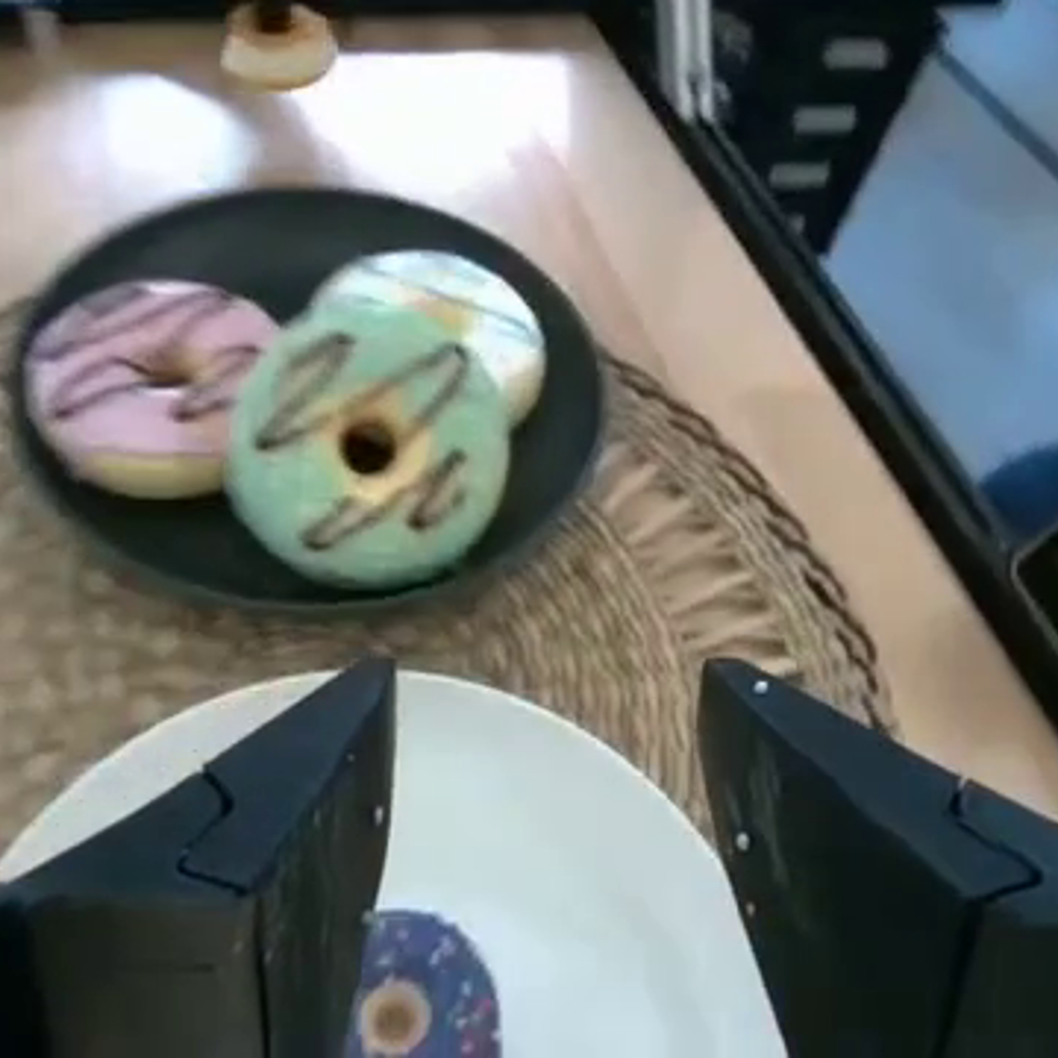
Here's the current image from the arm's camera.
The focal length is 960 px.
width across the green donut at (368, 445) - 7.9 centimetres.
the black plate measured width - 18.9 centimetres.
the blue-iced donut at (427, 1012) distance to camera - 21.1 centimetres.
